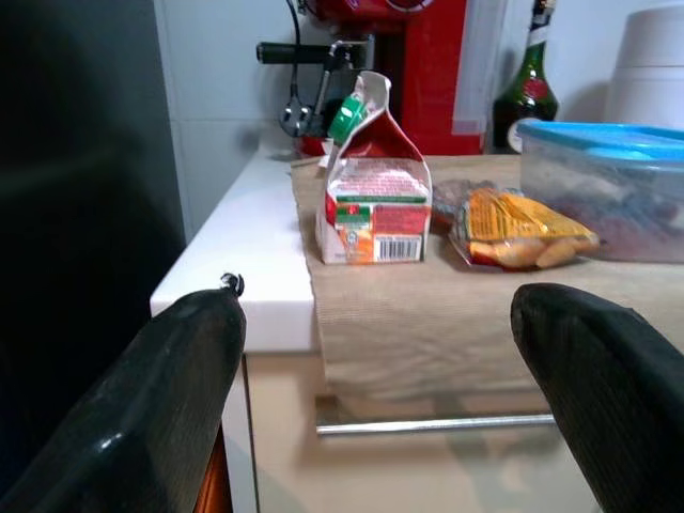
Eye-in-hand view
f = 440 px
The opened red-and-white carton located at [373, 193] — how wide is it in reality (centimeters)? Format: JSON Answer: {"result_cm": 6.2}
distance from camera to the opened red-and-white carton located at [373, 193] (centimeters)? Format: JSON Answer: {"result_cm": 26.6}
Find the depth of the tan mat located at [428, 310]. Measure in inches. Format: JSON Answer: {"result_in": 9.8}
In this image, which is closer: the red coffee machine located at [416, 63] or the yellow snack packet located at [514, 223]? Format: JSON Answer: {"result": "yellow snack packet"}
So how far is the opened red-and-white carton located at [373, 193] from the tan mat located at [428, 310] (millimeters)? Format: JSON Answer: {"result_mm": 77}
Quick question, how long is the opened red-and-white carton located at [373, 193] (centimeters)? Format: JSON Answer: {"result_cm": 11.3}
